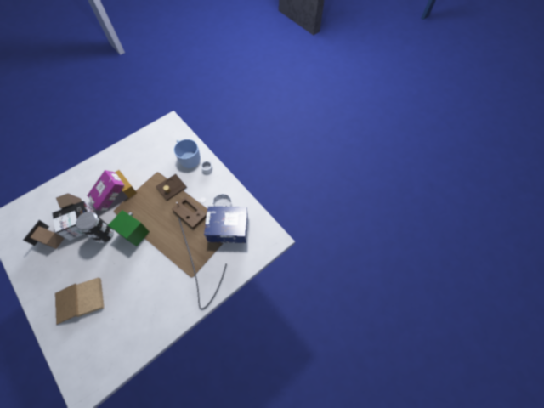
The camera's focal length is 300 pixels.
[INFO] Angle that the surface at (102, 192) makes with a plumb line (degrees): 58
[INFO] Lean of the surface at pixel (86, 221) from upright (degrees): 90
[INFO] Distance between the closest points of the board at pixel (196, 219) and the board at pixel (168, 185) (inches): 1.5
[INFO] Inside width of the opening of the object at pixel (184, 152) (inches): 3.4
